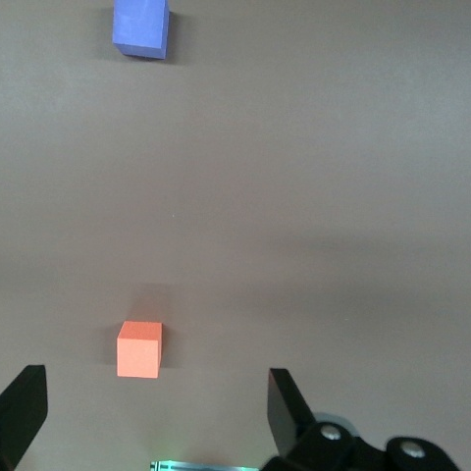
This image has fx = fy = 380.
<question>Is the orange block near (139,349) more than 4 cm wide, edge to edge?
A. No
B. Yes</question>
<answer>B</answer>
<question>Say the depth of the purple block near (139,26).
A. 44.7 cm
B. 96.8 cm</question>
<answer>A</answer>
